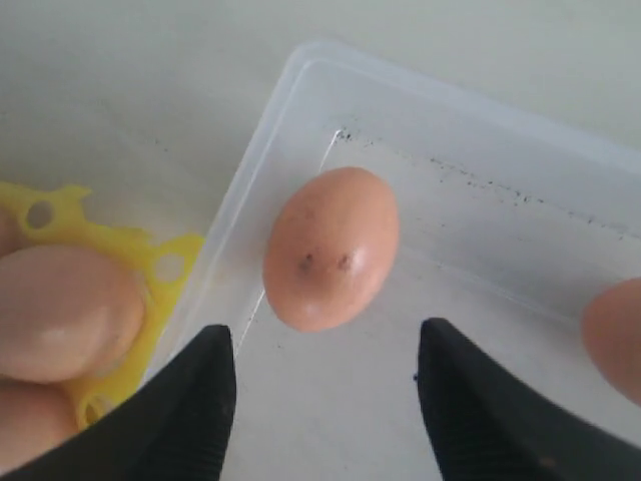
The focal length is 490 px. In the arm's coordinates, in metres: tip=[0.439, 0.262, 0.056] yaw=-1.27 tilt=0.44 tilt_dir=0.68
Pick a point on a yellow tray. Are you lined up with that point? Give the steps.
Yellow tray: at (111, 238)
Spot straight below the gripper: (339, 334)
Offset right in the image ≈ -0.085 m
Offset up in the image ≈ 0.029 m
Image right, in the arm's axes = (cos(yaw), sin(yaw)) = (cos(-1.27), sin(-1.27)) = (0.296, -0.955)
Image up, in the arm's axes = (-sin(yaw), cos(yaw)) = (0.955, 0.296)
Move = offset right × image right + offset up × image up = -0.085 × (0.296, -0.955) + 0.029 × (0.955, 0.296) = (0.003, 0.090) m
Goal = tip + move = (0.439, 0.262) + (0.003, 0.090) = (0.442, 0.352) m
Length of the move = √(0.003² + 0.090²) = 0.090 m
Lined up (within 0.02 m)? 0.090 ≥ 0.02, so no
